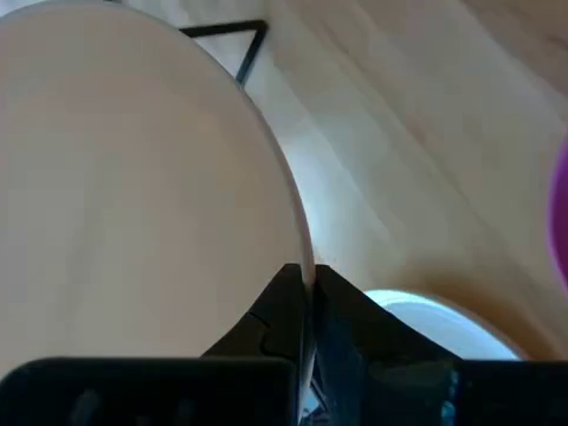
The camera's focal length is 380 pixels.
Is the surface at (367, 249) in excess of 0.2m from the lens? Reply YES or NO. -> YES
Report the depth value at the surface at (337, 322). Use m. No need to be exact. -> 0.07m
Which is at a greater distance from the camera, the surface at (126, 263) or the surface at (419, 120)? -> the surface at (419, 120)
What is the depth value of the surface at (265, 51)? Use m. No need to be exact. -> 0.34m
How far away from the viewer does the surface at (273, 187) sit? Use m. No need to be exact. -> 0.12m
